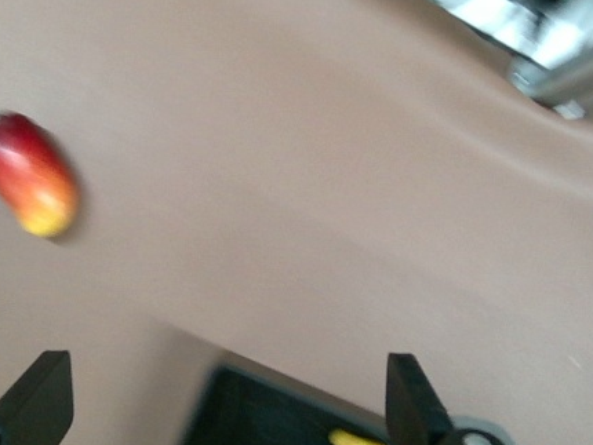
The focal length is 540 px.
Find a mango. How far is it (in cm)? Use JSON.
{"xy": [32, 174], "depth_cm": 48.6}
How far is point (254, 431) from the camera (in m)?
0.518
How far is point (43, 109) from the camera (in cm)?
54.5
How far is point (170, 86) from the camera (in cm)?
55.5
